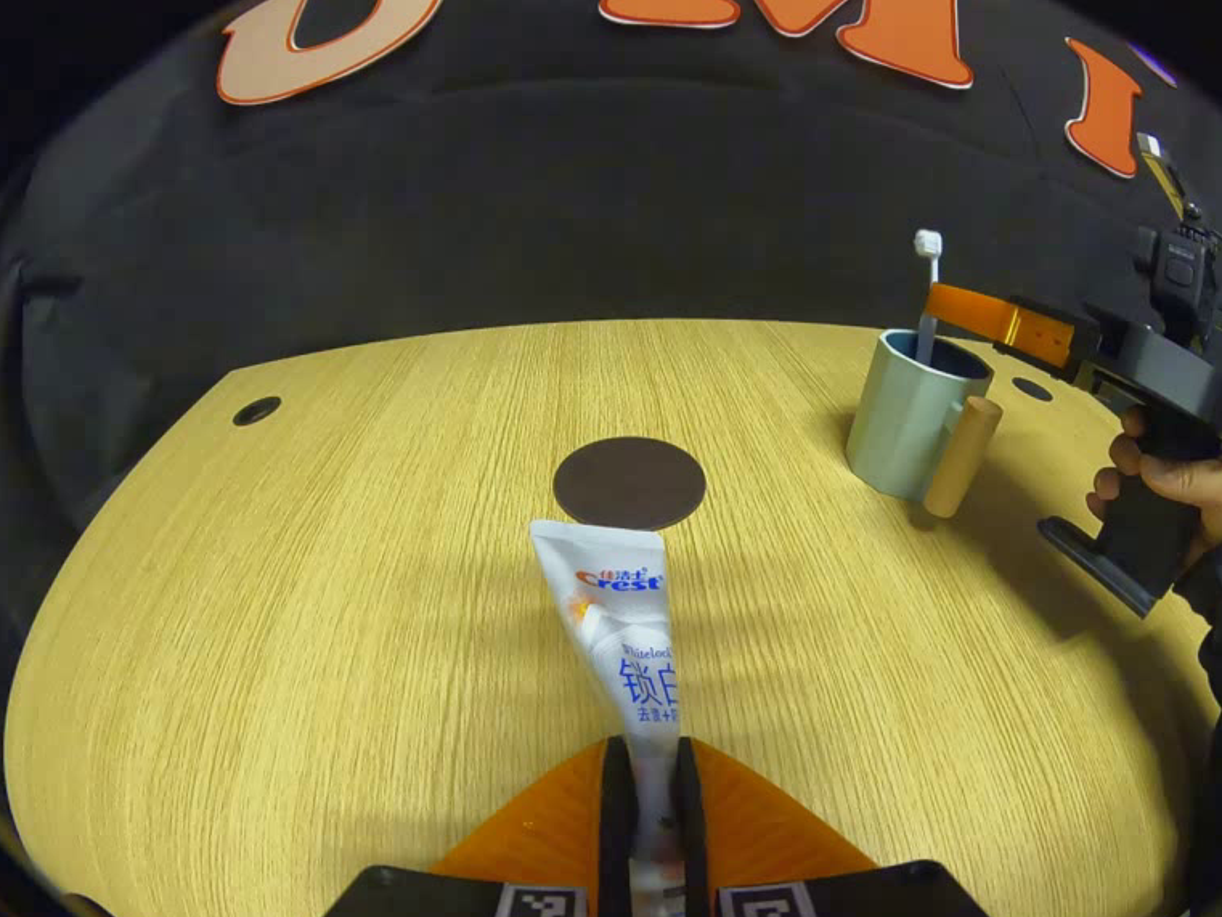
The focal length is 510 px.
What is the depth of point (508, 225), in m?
0.466
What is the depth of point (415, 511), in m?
0.323
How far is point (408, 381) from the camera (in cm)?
47.2
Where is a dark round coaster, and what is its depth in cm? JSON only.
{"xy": [631, 479], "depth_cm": 35.0}
